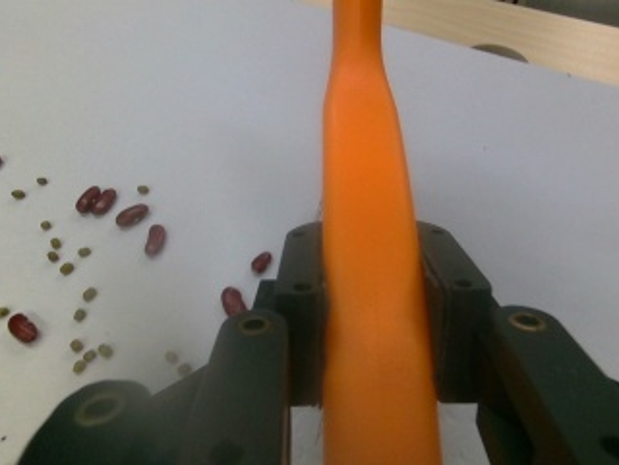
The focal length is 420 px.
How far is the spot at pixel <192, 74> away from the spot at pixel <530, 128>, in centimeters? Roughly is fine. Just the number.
21

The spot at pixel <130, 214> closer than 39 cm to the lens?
Yes

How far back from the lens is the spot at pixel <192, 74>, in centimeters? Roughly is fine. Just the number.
27

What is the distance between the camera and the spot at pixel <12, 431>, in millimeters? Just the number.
160

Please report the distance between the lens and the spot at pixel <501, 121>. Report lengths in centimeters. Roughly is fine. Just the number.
23

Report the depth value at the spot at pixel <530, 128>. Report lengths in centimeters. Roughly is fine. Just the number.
23

